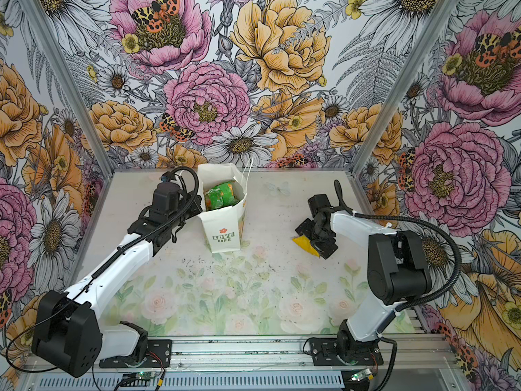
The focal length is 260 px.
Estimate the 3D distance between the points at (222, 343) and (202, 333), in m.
0.07
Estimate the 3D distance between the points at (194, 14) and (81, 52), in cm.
39.8
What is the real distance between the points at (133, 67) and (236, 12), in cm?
39.1
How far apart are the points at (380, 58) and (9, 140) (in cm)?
117.0
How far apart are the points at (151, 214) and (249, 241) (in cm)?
47.8
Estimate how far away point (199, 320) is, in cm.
81.5
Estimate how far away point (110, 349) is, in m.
0.55
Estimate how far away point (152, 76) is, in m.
0.93
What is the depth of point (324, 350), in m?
0.75
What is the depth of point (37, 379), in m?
0.72
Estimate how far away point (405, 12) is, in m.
0.79
